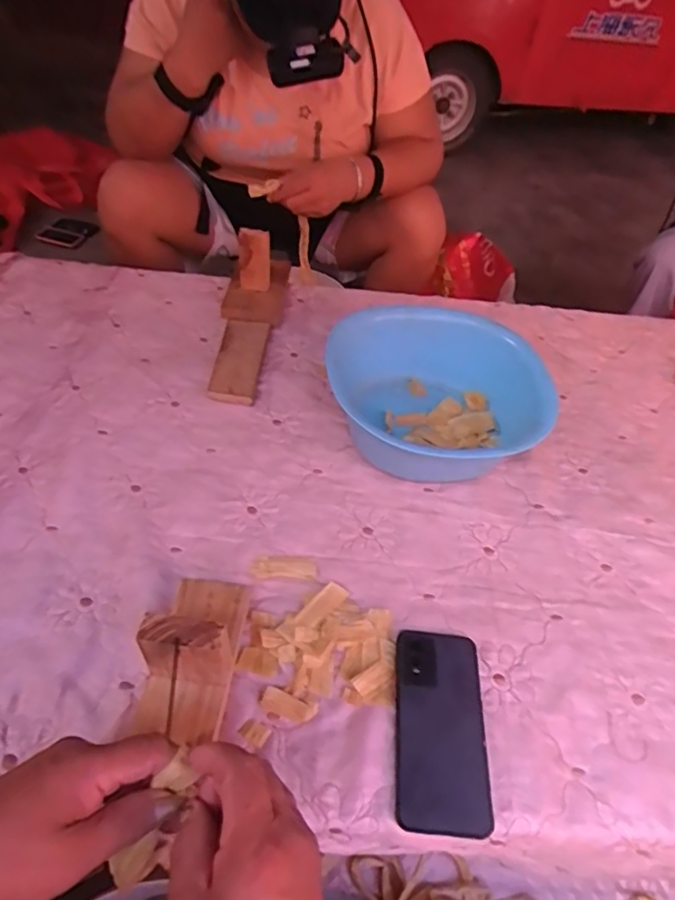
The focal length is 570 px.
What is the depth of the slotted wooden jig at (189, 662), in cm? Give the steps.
Edges: (215, 580), (177, 745)
Real span across the line of sight ≈ 14.7 cm
Span in the image = √((215 - 177)² + (745 - 580)²) = 169 px
Distance = focal length · real span / span in the image = 570 · 14.7 / 169 = 49.6 cm
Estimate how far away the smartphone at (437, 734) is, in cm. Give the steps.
Edges: (444, 634), (444, 835)
Real span across the line of sight ≈ 17.7 cm
Span in the image = 835 - 634 = 201 px
Distance = focal length · real span / span in the image = 570 · 17.7 / 201 = 50.2 cm
